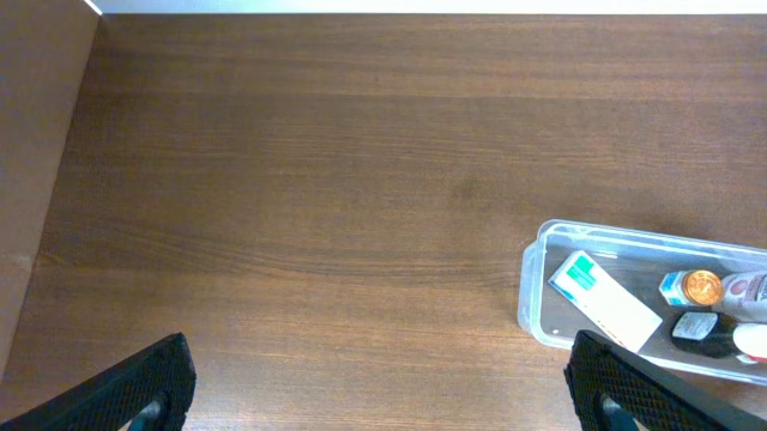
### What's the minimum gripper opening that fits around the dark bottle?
I'd estimate 0.045 m.

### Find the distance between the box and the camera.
The box sits about 0.478 m away.

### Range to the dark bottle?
I'd estimate 0.419 m.

